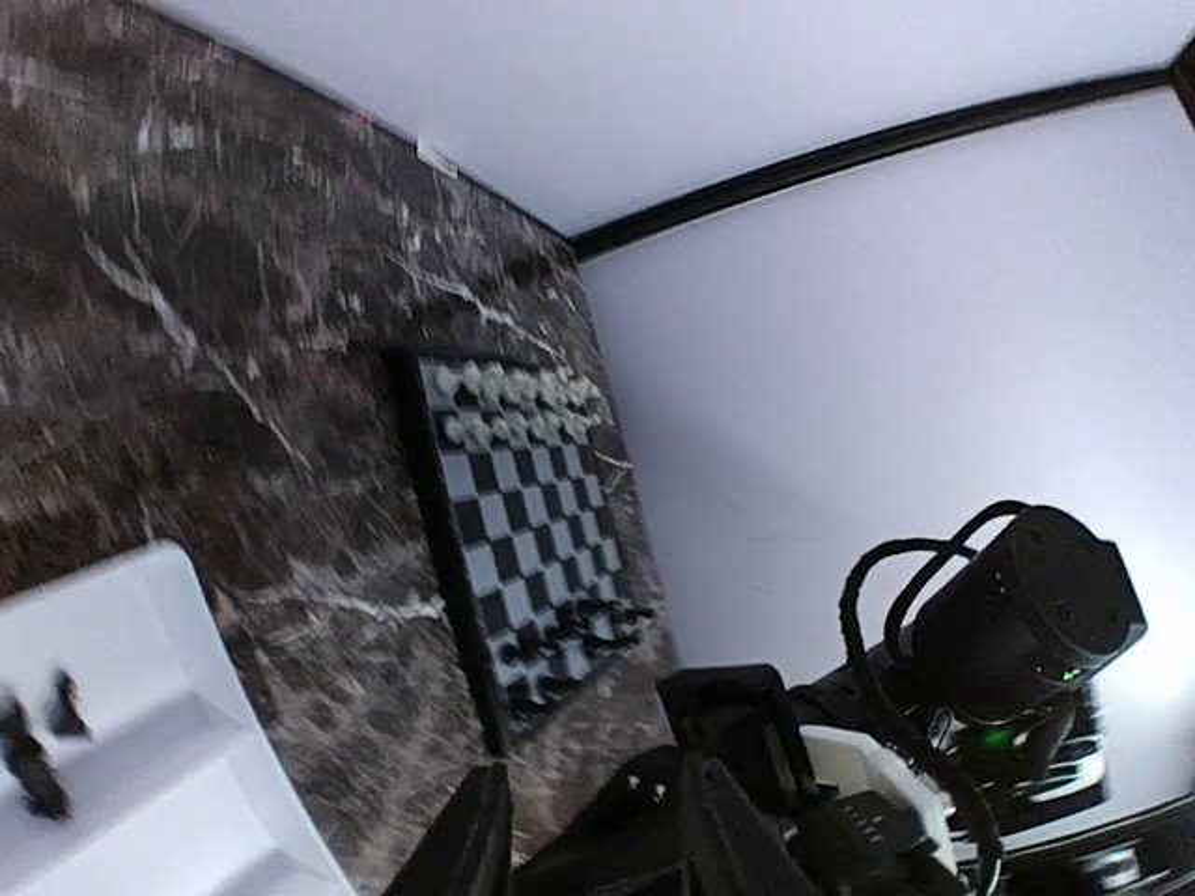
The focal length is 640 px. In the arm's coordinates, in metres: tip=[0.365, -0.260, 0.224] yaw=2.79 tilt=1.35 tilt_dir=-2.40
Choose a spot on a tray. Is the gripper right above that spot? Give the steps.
Tray: pixel (168, 710)
Where the gripper would land: (83, 750)
Error right in the picture: about 0.033 m
Error up in the picture: about 0.028 m
Picture right, in the arm's axes = (cos(yaw), sin(yaw)) = (cos(2.79), sin(2.79)) = (-0.939, 0.344)
Picture up, in the arm's axes = (-sin(yaw), cos(yaw)) = (-0.344, -0.939)
Move = error right * picture right + error up * picture up = 0.033 * (-0.939, 0.344) + 0.028 * (-0.344, -0.939) = (-0.041, -0.015) m
Goal = tip + move = (0.365, -0.260) + (-0.041, -0.015) = (0.324, -0.275) m
Distance to move = sqrt((-0.041)^2 + (-0.015)^2) = 0.044 m
Lined up (within 0.02 m)? 0.044 >= 0.02, so no
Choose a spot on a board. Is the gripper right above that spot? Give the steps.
Board: pixel (533, 542)
Where the gripper would land: (83, 750)
Error right in the picture: about 0.278 m
Error up in the picture: about 0.221 m
Picture right, in the arm's axes = (cos(yaw), sin(yaw)) = (cos(2.79), sin(2.79)) = (-0.939, 0.344)
Picture up, in the arm's axes = (-sin(yaw), cos(yaw)) = (-0.344, -0.939)
Move = error right * picture right + error up * picture up = 0.278 * (-0.939, 0.344) + 0.221 * (-0.344, -0.939) = (-0.337, -0.112) m
Goal = tip + move = (0.365, -0.260) + (-0.337, -0.112) = (0.028, -0.372) m
Distance to move = sqrt((-0.337)^2 + (-0.112)^2) = 0.355 m
Lined up (within 0.02 m)? 0.355 >= 0.02, so no
